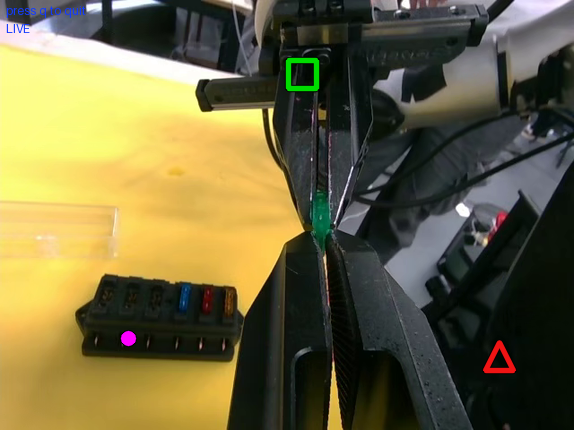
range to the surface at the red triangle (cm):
28.9
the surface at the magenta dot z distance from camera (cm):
21.2
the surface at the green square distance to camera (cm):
13.8
